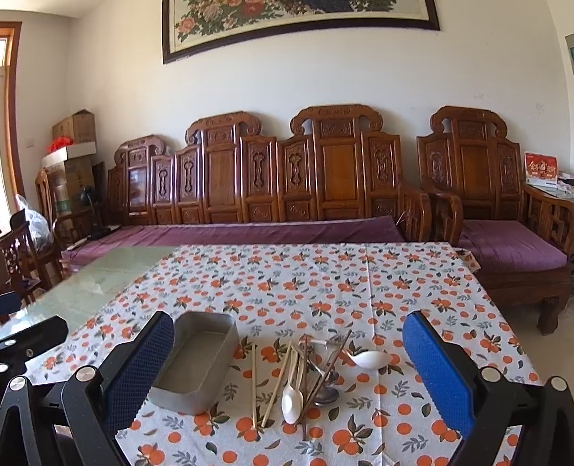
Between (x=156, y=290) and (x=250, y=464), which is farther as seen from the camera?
(x=156, y=290)

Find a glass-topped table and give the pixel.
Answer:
(107, 276)

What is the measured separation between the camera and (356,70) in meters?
1.40

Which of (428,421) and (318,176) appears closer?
(428,421)

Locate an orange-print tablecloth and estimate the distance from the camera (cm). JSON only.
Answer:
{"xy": [336, 285], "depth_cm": 68.8}

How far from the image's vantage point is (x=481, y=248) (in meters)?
0.94

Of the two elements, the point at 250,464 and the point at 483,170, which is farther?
the point at 483,170

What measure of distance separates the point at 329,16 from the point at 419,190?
46.18 inches

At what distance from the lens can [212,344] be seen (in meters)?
0.51

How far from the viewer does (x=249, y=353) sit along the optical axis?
1.597 feet

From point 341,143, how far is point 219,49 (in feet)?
3.32

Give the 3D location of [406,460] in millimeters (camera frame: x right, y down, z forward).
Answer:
(151, 288, 244)

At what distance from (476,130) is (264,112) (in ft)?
4.22

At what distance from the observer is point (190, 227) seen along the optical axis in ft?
5.49

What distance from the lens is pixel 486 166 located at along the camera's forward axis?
4.266 feet

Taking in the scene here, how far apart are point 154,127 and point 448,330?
2.07 meters

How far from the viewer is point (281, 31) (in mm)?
1387

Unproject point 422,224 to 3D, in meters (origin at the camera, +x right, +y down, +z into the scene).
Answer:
(0.489, -0.031, 0.932)

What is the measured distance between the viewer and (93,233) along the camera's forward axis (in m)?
1.68

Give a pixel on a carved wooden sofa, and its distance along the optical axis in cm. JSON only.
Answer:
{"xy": [272, 185], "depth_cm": 161.9}
